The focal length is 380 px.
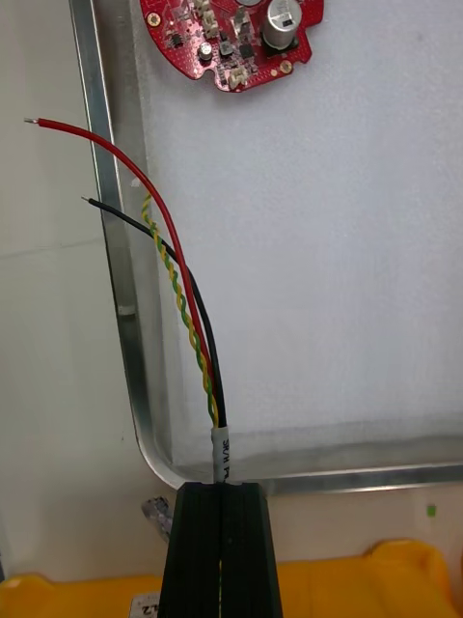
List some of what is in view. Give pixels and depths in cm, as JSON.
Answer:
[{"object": "metal tray", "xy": [117, 270], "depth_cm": 19.0}]

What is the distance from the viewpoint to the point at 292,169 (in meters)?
0.201

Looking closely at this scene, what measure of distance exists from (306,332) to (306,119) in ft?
0.371

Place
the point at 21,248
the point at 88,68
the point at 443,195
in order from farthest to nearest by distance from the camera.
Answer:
the point at 21,248, the point at 443,195, the point at 88,68

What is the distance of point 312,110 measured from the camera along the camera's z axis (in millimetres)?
197

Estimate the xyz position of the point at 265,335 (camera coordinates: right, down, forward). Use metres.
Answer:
(0.024, 0.015, 0.213)

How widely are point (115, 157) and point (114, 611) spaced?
254mm

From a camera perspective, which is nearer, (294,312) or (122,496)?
(294,312)

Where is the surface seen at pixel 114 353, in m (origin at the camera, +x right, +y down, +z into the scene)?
(-0.066, 0.027, 0.230)

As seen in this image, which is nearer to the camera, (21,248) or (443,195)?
(443,195)

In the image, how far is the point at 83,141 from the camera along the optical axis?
0.213 meters

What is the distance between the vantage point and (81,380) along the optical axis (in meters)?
0.234

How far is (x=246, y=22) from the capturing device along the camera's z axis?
0.609ft

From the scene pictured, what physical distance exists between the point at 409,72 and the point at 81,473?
297mm

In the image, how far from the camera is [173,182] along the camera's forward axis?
0.206 metres

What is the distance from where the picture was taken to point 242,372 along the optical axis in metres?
0.217

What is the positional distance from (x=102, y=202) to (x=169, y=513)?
193 millimetres

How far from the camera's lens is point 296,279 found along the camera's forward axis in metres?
0.208
